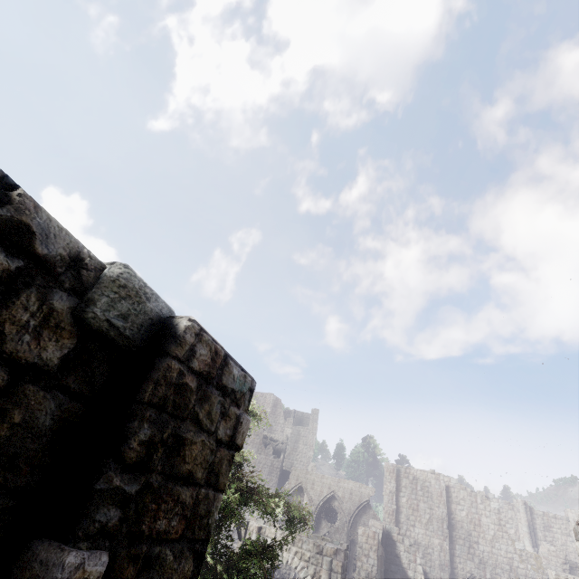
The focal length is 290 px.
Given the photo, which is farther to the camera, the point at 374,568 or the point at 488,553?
the point at 488,553

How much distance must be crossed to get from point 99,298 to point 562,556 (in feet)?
139

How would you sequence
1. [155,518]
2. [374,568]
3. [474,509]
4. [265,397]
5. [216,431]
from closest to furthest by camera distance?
[155,518] → [216,431] → [374,568] → [474,509] → [265,397]

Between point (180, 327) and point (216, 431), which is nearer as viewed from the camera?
point (180, 327)

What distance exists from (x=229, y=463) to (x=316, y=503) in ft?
130

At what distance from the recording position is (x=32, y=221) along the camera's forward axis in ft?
5.05

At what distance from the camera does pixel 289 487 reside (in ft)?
117

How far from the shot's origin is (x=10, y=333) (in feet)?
4.71

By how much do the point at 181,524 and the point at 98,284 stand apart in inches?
69.6

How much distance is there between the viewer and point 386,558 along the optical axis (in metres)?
22.7

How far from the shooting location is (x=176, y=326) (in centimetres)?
219

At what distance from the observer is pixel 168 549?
1944 millimetres

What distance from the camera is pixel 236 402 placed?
274 centimetres

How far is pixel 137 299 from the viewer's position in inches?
80.4

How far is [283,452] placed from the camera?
47906mm

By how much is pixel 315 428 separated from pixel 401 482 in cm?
2582

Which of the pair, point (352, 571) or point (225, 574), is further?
point (352, 571)

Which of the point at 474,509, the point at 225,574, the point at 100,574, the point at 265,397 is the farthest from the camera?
the point at 265,397

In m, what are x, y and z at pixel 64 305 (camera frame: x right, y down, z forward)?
(-1.30, 0.09, 1.67)

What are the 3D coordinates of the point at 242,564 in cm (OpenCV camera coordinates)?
(-107, 632, 666)

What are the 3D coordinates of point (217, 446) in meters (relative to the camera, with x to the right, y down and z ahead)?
(-0.61, 1.33, 2.46)

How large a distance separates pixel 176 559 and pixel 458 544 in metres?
39.6

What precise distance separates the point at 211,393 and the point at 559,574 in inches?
822
